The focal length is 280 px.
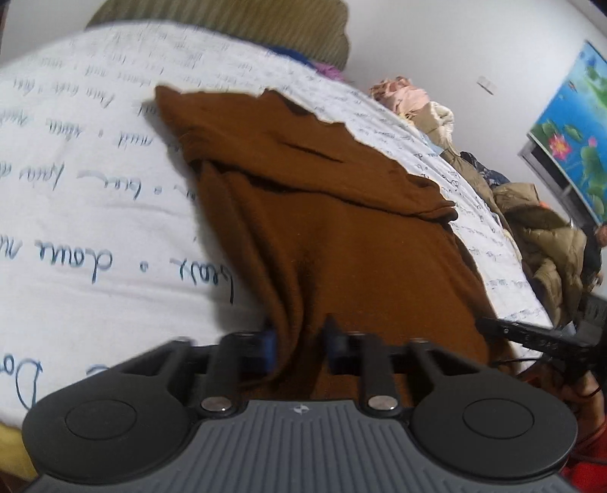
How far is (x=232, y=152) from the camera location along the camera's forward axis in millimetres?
210

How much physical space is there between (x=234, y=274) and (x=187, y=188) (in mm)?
79

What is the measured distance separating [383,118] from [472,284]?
639 millimetres

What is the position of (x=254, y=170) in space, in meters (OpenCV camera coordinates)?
(-0.035, -0.065, 0.216)

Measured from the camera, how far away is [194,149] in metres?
0.197

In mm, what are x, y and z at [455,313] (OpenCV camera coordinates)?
(151, 60, 243)

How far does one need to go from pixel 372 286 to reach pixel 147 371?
0.168 m

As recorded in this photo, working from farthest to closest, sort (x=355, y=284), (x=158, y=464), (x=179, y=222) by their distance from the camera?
(x=355, y=284)
(x=179, y=222)
(x=158, y=464)

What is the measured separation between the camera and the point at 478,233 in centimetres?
50.2

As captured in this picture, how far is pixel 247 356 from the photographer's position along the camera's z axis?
3.50 inches

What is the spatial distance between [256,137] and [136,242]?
0.589 ft

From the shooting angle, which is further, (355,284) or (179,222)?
(355,284)

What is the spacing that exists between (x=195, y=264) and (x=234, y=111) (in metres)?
0.223

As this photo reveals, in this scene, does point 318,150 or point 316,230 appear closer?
point 316,230

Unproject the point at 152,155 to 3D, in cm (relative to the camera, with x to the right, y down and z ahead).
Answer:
(-11.7, -7.7, 19.6)

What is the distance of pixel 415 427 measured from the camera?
4.9 centimetres

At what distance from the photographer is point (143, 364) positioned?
0.241 feet

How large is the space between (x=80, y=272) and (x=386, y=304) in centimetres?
19.6

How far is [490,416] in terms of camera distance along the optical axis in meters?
0.046

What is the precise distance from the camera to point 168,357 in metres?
0.079

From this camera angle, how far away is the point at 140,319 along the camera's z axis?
0.117 meters

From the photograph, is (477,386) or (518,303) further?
(518,303)

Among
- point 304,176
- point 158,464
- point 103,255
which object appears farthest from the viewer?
point 304,176
